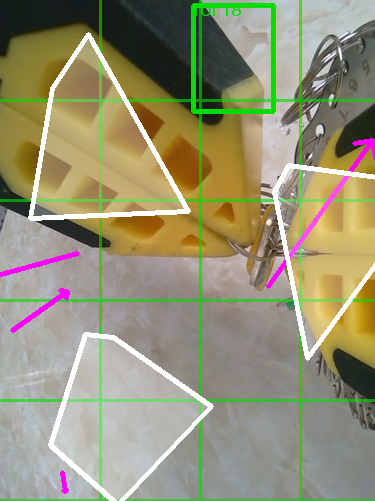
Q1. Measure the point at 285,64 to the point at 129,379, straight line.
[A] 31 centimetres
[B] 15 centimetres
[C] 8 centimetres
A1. [A]

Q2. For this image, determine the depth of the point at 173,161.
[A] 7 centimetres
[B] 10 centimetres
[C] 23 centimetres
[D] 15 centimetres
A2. [A]

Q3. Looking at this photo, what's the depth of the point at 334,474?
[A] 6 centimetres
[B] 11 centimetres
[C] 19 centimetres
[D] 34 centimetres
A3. [C]

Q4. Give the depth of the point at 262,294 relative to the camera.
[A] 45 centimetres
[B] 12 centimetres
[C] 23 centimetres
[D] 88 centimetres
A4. [C]

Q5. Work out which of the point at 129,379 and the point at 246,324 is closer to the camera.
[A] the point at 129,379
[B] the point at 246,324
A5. [B]

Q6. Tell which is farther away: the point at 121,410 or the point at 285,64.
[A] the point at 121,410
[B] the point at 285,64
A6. [A]

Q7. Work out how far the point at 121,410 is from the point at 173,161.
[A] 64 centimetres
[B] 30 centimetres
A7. [B]

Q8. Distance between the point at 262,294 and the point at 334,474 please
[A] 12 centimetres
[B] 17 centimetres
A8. [A]

